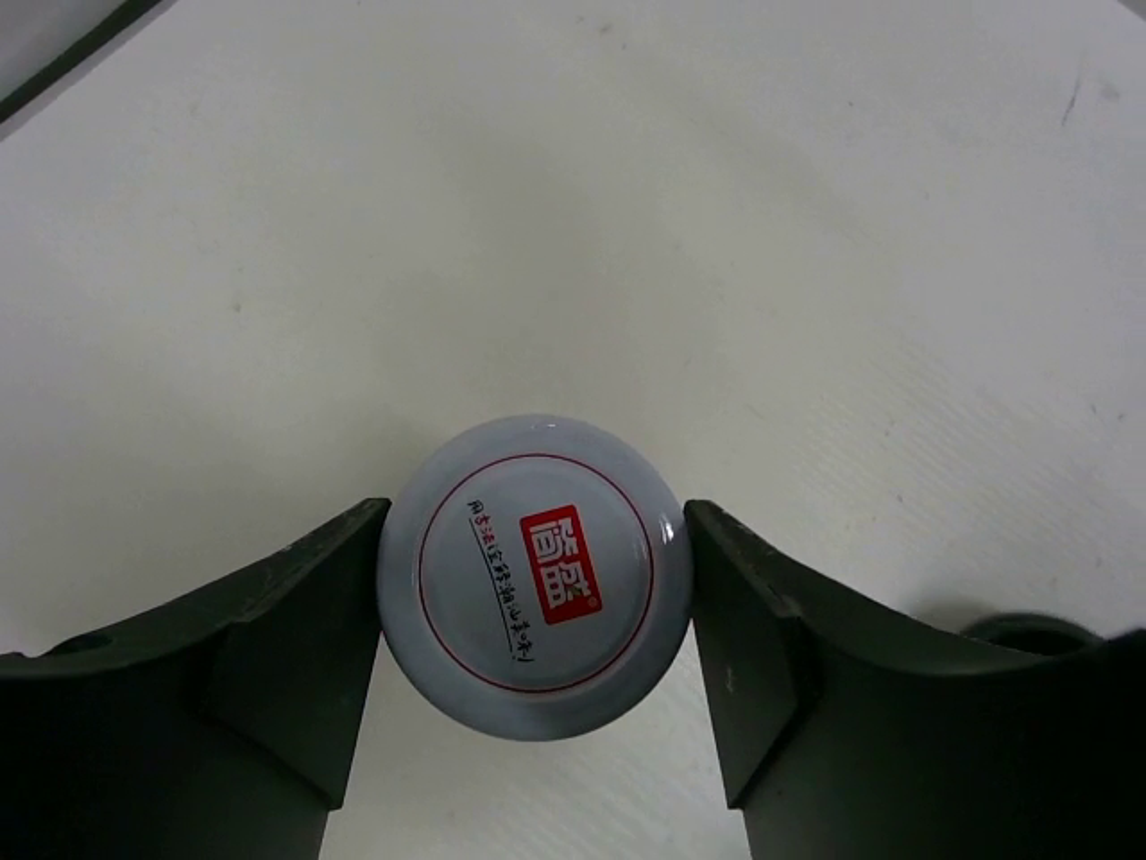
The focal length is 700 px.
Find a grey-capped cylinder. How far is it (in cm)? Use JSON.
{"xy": [534, 559], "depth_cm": 13.2}
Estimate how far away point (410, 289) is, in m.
0.244
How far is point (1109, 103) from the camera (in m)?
0.295
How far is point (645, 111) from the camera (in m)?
0.270
